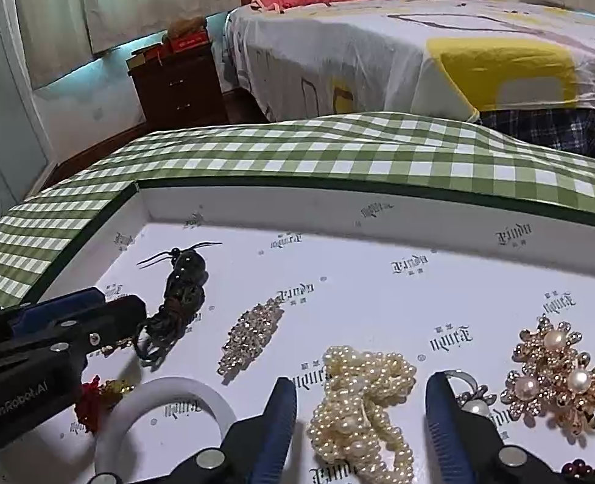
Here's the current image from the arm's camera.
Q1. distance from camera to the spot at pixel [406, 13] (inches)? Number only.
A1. 23.8

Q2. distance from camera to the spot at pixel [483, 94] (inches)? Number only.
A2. 13.8

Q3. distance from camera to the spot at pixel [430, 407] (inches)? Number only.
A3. 4.0

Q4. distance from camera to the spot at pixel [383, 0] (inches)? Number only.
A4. 55.7

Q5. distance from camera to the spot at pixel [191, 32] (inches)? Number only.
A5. 69.3

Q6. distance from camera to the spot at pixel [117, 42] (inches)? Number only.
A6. 70.3

